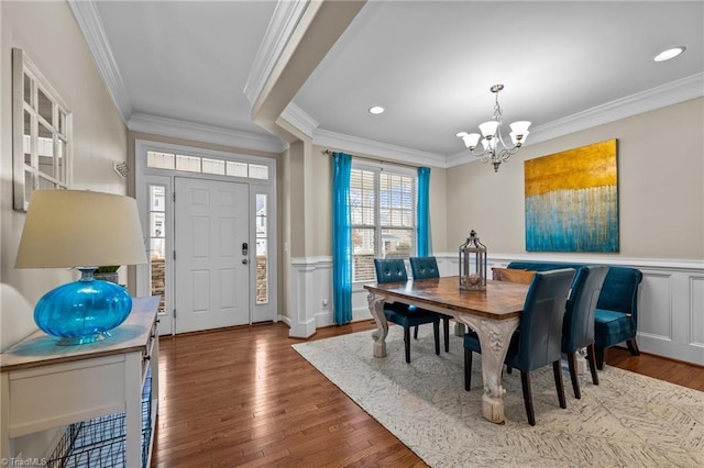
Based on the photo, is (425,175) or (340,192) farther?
(425,175)

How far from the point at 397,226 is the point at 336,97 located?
8.12 feet

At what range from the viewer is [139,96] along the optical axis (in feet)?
10.4

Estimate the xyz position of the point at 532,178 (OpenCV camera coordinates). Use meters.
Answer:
(2.47, -0.76, 4.17)

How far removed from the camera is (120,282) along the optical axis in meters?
2.88

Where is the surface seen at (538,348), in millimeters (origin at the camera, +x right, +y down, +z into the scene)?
(1218, 751, 1996)

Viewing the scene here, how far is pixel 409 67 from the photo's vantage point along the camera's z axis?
8.56ft

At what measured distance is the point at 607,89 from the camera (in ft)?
10.0

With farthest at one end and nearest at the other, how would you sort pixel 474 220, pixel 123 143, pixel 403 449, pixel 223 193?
pixel 474 220, pixel 223 193, pixel 123 143, pixel 403 449

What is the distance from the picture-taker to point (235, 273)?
4273mm

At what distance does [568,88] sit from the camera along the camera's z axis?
301 cm

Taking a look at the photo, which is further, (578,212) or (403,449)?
(578,212)

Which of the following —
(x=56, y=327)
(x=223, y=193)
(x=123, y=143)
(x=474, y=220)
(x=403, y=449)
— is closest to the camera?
(x=56, y=327)

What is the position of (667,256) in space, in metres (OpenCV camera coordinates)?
(3.15, 0.23, 3.05)

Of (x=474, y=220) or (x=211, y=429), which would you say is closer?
(x=211, y=429)

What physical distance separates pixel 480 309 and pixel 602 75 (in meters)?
2.52

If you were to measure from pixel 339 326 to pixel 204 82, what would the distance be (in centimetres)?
328

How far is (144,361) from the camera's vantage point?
1.42 m

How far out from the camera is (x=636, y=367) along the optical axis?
2.81 m

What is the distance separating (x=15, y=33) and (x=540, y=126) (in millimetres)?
4795

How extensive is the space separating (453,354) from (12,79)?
3.58 meters

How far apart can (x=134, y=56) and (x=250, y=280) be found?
284cm

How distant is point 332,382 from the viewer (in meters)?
2.59
